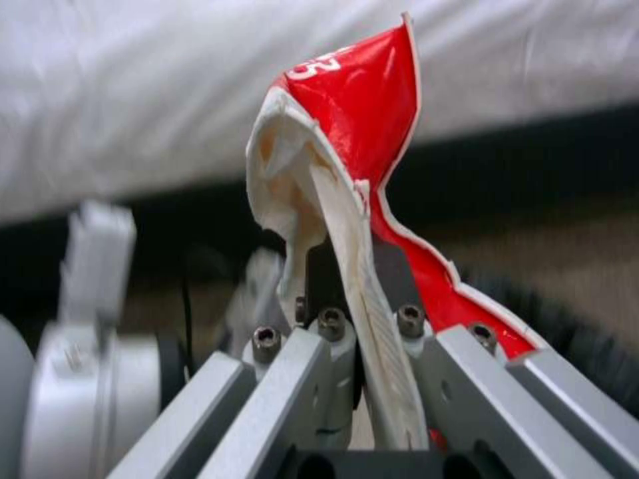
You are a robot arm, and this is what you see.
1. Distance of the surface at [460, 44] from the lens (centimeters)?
The surface at [460, 44] sits about 49.4 cm away.
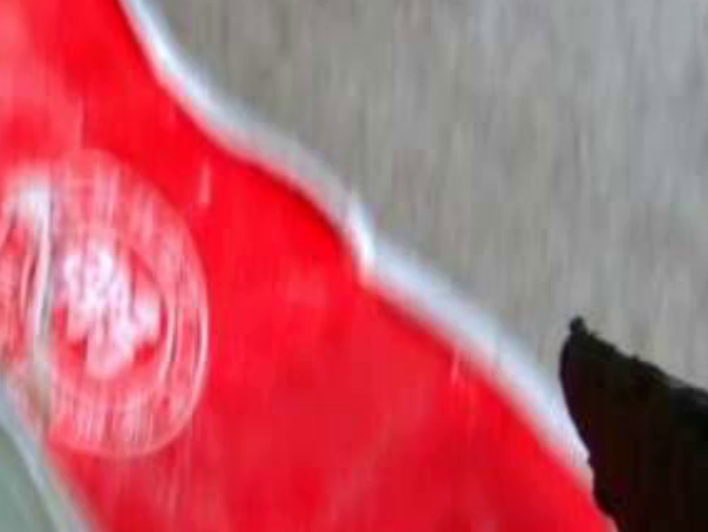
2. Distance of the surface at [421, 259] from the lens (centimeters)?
The surface at [421, 259] sits about 17.0 cm away.
